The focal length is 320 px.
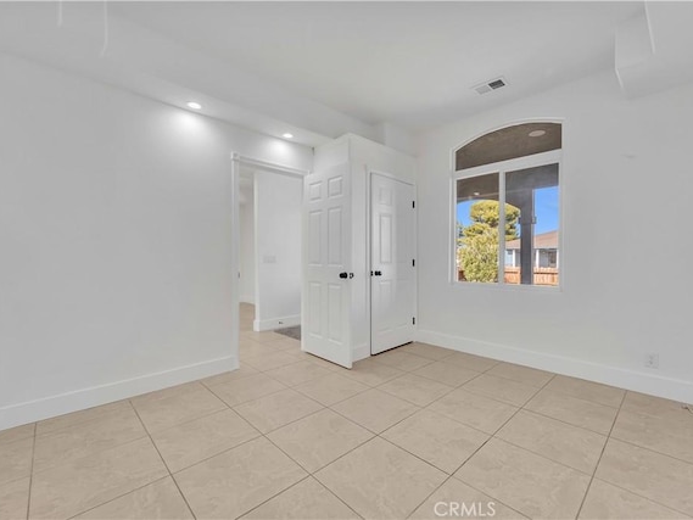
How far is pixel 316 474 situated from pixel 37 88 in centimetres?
329

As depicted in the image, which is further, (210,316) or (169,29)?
(210,316)

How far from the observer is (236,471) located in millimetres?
1787

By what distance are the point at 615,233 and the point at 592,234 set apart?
170mm

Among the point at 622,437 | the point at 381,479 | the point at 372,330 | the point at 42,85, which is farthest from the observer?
the point at 372,330

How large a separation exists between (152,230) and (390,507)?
2.77 m

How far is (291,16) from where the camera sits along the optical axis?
2.31 metres

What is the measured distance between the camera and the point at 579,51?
259 centimetres

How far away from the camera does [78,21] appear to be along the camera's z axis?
2.22 meters

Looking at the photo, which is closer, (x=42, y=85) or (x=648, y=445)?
(x=648, y=445)

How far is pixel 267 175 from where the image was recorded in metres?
5.35

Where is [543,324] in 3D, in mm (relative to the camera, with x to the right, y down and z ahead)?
(2053, 670, 3237)

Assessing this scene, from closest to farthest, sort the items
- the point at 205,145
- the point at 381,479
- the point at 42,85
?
the point at 381,479
the point at 42,85
the point at 205,145

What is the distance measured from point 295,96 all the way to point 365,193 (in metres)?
1.25

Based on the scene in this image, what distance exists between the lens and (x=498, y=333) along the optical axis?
3.57 m

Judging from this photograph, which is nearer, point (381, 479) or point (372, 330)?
point (381, 479)

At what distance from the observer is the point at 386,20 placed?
2304 millimetres

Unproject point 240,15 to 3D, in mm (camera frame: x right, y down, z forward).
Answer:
(-751, -1750, 2307)

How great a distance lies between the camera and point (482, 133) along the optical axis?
3702 millimetres

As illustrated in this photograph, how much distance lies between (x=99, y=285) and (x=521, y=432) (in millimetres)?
3356

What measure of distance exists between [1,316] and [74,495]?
146 cm

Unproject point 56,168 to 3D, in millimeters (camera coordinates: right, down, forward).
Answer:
(-2182, -690, 2486)

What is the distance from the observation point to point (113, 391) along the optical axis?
2.68m
